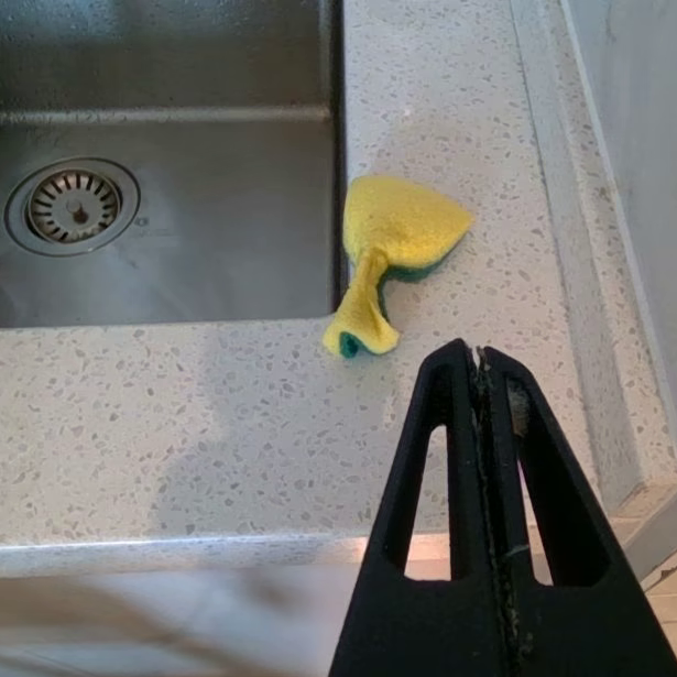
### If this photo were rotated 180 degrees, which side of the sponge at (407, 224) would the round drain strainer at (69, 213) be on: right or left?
right

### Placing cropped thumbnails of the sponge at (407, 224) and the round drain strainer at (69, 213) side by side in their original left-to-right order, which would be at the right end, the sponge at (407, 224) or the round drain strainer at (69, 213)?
the sponge

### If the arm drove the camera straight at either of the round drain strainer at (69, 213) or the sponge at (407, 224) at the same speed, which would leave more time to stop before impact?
the round drain strainer

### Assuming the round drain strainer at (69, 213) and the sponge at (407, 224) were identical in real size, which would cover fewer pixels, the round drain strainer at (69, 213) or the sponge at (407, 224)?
the round drain strainer

